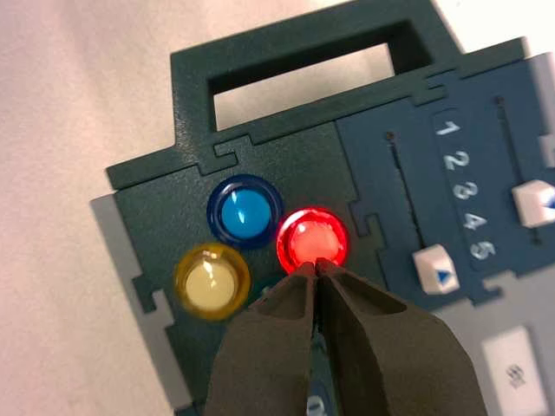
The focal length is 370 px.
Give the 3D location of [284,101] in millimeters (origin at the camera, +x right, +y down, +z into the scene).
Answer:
(5, -72, 249)

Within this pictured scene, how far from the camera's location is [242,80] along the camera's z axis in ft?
0.56

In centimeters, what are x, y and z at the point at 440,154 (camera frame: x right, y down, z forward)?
(7.6, -2.5, 16.8)

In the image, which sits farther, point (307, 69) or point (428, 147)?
point (307, 69)

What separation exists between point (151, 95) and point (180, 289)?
143 mm

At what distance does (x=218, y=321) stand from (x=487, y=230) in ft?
0.44

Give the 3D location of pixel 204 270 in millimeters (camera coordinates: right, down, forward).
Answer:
(-30, 26, 156)

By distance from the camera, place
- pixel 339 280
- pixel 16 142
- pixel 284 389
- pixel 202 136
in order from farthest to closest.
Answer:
1. pixel 16 142
2. pixel 202 136
3. pixel 339 280
4. pixel 284 389

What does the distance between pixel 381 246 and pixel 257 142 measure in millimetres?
74

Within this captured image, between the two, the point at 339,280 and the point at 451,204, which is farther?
the point at 451,204

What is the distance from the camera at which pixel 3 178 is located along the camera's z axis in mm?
240

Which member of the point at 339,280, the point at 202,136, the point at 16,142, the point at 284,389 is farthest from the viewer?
the point at 16,142

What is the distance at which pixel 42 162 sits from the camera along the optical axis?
0.792 ft

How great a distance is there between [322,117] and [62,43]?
7.26 inches

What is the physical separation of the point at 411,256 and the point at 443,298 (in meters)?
0.03

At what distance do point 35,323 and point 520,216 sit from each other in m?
0.29

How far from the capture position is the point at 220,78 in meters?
0.16

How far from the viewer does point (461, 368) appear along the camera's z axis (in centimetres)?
6.7

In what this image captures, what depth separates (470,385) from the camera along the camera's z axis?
0.212 feet

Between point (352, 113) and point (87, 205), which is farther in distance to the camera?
point (87, 205)

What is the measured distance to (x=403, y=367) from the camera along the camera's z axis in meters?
0.07

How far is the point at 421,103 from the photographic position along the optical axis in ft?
0.54

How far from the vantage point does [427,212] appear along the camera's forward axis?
0.17m
